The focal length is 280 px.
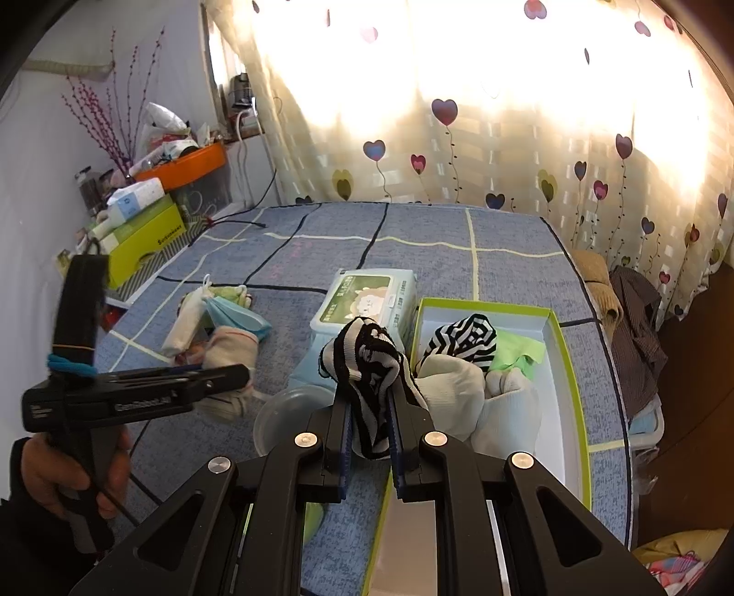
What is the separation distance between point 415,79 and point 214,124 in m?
0.581

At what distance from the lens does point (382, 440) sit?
109 mm

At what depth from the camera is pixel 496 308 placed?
28.0cm

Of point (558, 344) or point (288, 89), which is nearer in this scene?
point (558, 344)

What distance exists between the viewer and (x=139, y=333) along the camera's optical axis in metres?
0.358

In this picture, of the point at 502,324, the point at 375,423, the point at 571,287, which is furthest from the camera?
the point at 571,287

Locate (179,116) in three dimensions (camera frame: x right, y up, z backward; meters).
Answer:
(-0.610, 0.639, -0.599)

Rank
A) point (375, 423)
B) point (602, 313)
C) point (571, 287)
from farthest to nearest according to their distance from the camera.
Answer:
point (602, 313) > point (571, 287) > point (375, 423)

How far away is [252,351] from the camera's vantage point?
0.221 m

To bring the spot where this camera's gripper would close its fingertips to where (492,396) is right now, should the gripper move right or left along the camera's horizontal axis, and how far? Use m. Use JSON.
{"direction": "right", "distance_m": 0.101}

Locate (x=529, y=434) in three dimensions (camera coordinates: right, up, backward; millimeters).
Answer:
(117, -88, -164)

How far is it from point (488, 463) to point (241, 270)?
0.464 metres

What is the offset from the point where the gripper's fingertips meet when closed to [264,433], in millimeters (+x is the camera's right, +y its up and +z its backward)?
(-73, -49, -47)

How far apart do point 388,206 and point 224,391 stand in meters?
0.493

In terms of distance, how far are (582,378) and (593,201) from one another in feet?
1.756

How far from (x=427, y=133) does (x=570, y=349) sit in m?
0.527

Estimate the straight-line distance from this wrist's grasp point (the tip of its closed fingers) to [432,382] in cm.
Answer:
8.8

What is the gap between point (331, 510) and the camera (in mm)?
178

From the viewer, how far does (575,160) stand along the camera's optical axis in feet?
1.330

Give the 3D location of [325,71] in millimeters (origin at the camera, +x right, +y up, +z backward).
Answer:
(-88, 526, -446)

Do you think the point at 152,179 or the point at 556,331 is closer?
the point at 556,331

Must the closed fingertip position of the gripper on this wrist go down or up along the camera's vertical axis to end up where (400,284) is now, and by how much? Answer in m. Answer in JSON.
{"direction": "up", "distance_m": 0.063}

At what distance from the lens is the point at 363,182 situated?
0.577m

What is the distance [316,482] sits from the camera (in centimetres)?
6.6

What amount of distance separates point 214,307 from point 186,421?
0.135 metres

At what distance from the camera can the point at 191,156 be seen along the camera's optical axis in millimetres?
554
